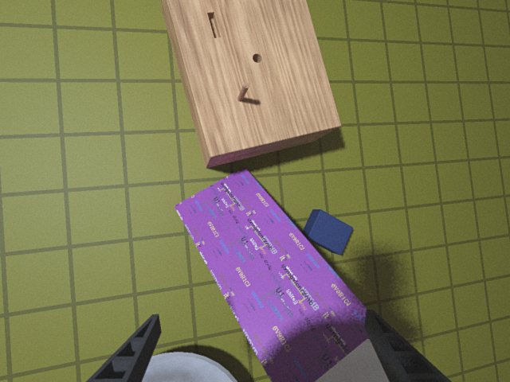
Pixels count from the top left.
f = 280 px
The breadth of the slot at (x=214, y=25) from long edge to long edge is 5 millimeters.
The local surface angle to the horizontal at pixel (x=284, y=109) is 0°.
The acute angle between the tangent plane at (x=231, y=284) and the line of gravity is 52°.
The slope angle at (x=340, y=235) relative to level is 0°.
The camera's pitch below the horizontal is 76°.
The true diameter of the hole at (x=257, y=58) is 8 millimeters.
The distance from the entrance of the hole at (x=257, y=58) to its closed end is 10 millimeters.
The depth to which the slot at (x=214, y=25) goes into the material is 7 millimeters.
